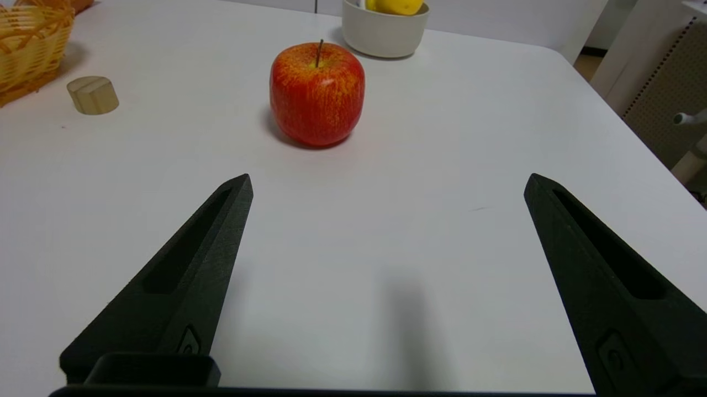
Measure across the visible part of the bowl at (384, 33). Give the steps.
Actual size ≈ 10.8 cm
Opposite edges: (341, 27), (423, 32)
Size in the image = √((423 − 341)² + (32 − 27)²) = 82 px
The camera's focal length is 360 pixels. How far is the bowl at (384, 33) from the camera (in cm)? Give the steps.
Depth = focal length × actual size ÷ size in the image = 360 × 10.8 ÷ 82 = 47.4 cm
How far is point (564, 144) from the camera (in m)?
0.36
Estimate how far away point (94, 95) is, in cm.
30.1
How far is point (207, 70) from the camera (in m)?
0.40
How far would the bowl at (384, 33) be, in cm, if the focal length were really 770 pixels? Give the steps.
Depth = focal length × actual size ÷ size in the image = 770 × 10.8 ÷ 82 = 101.4 cm
